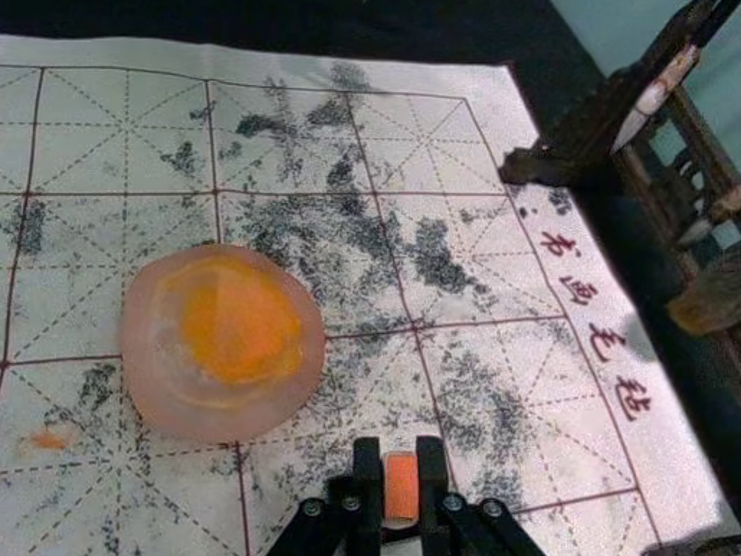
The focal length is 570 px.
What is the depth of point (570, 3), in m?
0.553
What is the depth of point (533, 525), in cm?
26.5
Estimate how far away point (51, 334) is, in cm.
26.5
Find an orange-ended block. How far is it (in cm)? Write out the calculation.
Position in the image: (400, 467)
Edges: (400, 452), (402, 523)
Apparent size = √((402 - 400)² + (523 - 452)²) = 71 px
Actual size ≈ 1.8 cm
Depth = focal length × actual size / apparent size = 570 × 1.8 / 71 = 14.5 cm
